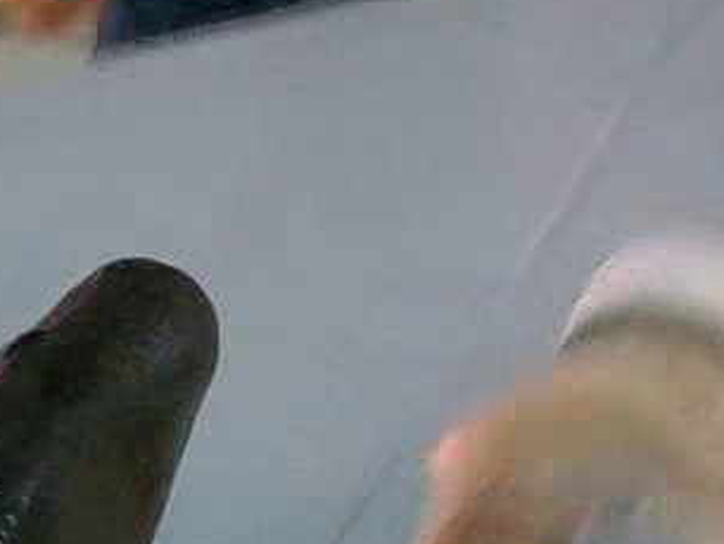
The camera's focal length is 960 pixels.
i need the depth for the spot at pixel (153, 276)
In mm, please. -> It's roughly 99 millimeters from the lens.
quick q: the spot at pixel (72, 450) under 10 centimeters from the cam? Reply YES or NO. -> YES
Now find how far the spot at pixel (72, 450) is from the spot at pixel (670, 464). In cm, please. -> approx 8 centimeters
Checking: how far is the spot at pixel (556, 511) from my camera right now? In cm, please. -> Roughly 12 centimeters.
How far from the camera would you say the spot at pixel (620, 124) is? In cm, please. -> It's roughly 26 centimeters from the lens.
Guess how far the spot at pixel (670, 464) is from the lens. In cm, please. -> Roughly 12 centimeters.
